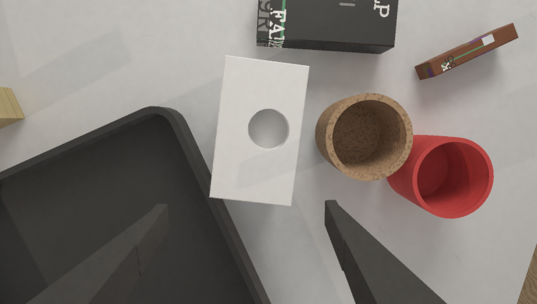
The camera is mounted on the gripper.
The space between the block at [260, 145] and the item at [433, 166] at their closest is 2.9 inches.
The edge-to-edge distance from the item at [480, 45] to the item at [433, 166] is 1.5 inches.
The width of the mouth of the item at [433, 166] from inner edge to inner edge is 1.7 inches.
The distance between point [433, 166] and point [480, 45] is 3.4 inches.
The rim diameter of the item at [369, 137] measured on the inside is 1.8 inches.
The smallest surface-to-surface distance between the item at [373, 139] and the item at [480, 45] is 1.5 inches.
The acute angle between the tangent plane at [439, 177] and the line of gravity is 90 deg.
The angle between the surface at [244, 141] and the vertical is 90 deg.
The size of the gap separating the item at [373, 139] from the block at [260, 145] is 0.7 inches.
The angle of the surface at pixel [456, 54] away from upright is 89 deg.
